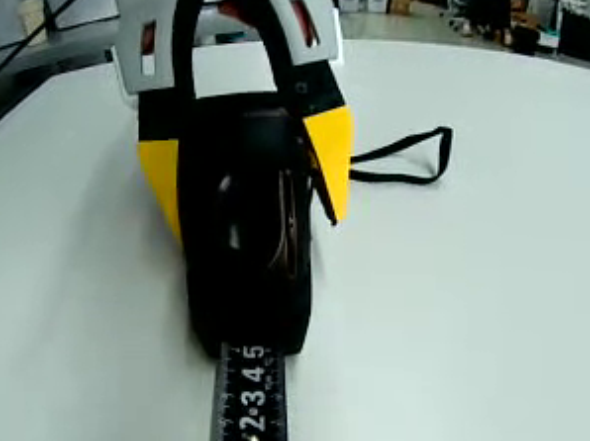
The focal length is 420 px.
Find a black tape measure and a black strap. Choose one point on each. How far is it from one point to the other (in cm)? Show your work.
Black tape measure: pixel (250, 400), depth ≈ 13.0 cm
Black strap: pixel (442, 131), depth ≈ 23.9 cm
Difference in the image plane ≈ 17.6 cm
Depth difference = 23.9 - 13.0 = 10.9 cm
Distance = √(difference in the image plane² + depth difference²) = √(17.6² + 10.9²) = 20.7 cm
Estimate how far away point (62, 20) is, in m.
1.082
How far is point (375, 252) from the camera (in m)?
0.205
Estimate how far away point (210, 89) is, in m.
0.399
